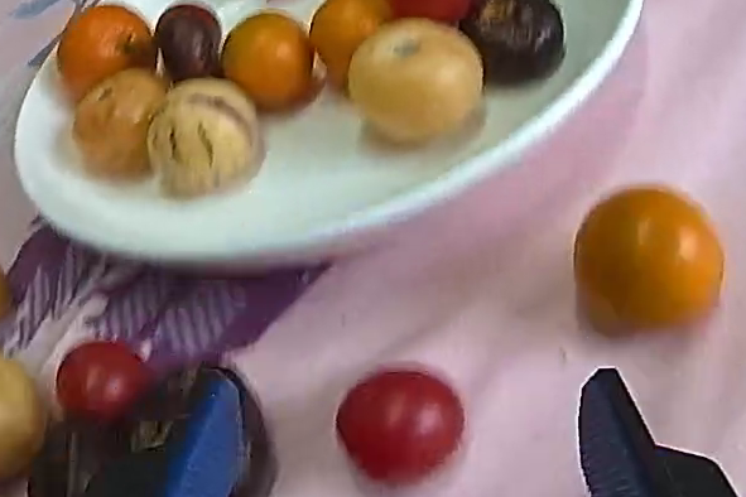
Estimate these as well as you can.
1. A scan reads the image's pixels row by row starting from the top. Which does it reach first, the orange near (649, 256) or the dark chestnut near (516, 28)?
the dark chestnut
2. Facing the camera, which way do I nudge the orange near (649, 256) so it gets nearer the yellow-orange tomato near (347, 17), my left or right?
right
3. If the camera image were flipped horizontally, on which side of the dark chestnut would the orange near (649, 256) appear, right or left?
left
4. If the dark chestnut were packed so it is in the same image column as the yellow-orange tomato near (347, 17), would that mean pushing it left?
yes
